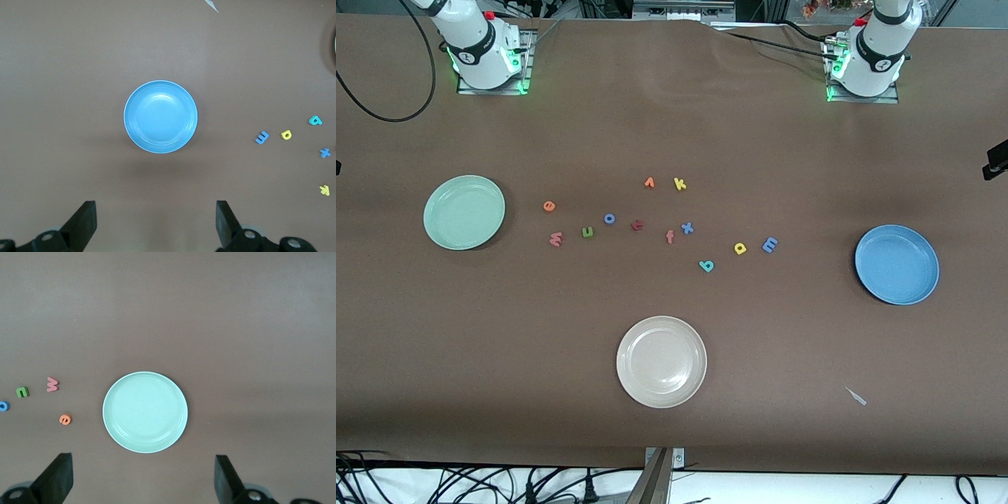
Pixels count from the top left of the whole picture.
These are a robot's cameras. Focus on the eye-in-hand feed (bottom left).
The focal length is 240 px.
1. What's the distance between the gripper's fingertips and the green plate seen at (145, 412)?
~16.6 in.
